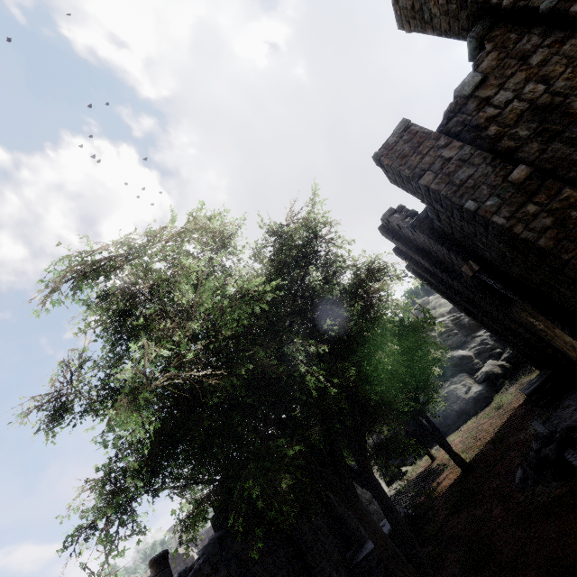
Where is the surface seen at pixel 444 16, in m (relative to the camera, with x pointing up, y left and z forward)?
(8.47, -4.85, 8.99)

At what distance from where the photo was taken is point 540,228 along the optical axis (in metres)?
6.02

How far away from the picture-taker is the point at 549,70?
6801mm

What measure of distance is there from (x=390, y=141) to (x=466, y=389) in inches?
1126

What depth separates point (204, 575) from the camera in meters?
6.04

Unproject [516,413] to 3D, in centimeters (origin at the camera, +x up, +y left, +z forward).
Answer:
(-786, -1433, 1816)

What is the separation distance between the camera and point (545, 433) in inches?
490

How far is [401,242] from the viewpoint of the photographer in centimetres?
1767

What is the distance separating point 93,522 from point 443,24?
51.2ft

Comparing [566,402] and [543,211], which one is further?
[566,402]

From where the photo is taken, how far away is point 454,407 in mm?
28234

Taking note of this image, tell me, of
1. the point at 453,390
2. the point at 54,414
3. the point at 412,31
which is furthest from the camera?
the point at 453,390

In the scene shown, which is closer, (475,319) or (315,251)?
(315,251)

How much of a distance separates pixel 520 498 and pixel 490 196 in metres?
11.1

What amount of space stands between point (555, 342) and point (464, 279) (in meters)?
1.75

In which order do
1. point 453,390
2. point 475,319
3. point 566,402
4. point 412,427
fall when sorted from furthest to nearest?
1. point 412,427
2. point 453,390
3. point 475,319
4. point 566,402

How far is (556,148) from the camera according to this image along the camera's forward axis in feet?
21.0

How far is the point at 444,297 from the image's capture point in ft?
80.0

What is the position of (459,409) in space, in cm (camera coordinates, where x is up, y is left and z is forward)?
(-1164, -1641, 2770)

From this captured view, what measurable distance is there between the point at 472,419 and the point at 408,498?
9.33m

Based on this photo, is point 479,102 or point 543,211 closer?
point 543,211

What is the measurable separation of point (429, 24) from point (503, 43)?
329 cm

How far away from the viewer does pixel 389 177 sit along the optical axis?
9016 mm
